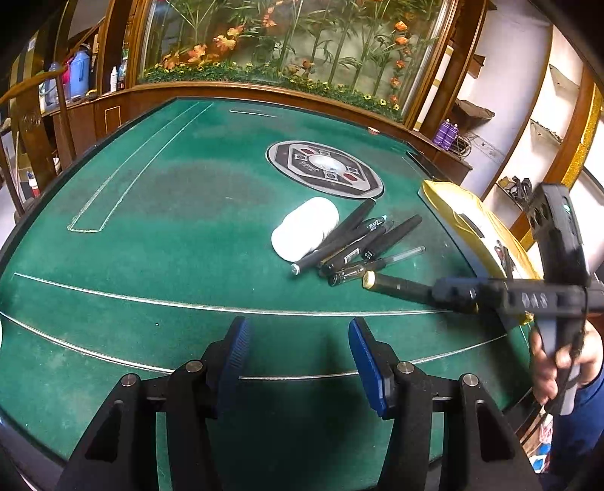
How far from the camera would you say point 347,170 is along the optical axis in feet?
1.144

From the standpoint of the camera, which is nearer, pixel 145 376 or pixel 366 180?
pixel 145 376

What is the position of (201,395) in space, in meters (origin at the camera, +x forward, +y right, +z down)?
(0.065, -0.033, 0.046)

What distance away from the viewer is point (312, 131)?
0.470 meters

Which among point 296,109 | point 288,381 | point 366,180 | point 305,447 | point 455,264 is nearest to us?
point 305,447

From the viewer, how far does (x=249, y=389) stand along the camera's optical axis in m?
0.115

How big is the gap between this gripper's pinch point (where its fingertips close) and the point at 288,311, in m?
0.029

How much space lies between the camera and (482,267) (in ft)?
0.799

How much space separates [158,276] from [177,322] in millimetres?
41

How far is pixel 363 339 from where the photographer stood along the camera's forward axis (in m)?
0.098

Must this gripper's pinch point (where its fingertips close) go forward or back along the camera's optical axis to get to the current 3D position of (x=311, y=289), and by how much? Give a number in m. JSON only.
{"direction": "forward", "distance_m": 0.046}

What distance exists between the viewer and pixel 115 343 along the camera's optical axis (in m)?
0.105

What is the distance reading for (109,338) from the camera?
106mm

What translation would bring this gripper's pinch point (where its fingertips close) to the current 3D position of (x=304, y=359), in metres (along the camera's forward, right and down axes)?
(0.006, 0.004, 0.027)

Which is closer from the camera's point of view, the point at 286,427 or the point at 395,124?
the point at 286,427

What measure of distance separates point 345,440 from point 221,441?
2.80 inches

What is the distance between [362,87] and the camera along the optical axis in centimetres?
112.4

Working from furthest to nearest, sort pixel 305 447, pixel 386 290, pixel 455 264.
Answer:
pixel 455 264 > pixel 386 290 > pixel 305 447

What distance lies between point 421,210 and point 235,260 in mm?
306

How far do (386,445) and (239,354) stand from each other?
11.2 centimetres

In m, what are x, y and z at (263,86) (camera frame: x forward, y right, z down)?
(1.016, -0.196, -0.974)

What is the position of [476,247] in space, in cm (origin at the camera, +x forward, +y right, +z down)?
(25.4, 24.8, -1.8)

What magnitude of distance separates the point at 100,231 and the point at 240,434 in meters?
0.204

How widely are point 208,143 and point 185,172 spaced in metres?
0.103

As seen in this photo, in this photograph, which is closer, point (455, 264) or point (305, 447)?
point (305, 447)

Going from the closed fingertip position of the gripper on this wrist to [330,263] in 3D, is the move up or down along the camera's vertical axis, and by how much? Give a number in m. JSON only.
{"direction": "up", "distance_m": 0.033}

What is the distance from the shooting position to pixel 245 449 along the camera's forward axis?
0.090 meters
